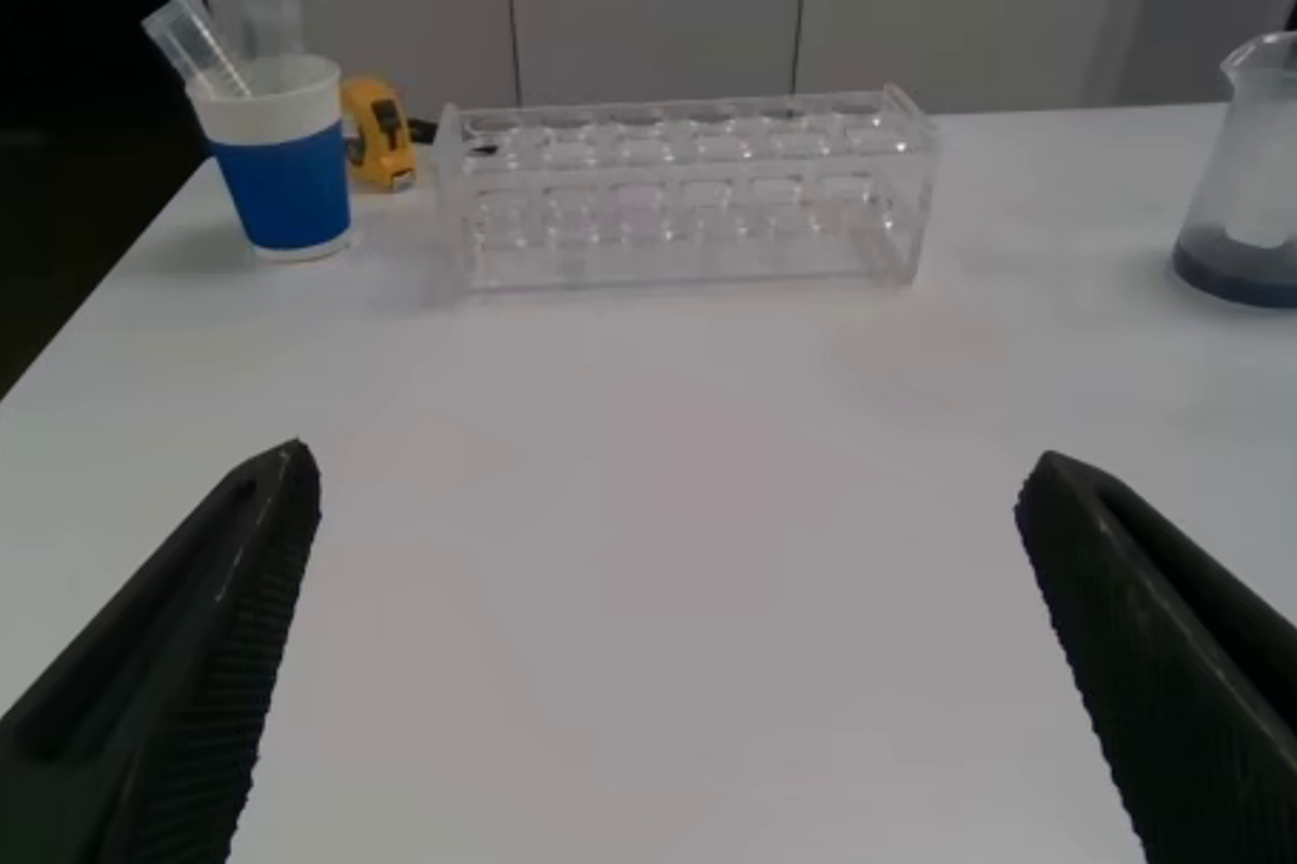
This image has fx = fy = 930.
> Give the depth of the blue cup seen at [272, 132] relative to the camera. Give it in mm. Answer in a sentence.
The blue cup seen at [272, 132] appears at a camera distance of 463 mm.
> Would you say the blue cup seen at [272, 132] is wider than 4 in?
no
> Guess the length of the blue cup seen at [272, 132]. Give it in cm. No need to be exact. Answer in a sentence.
Based on the photo, the length of the blue cup seen at [272, 132] is estimated at 10 cm.
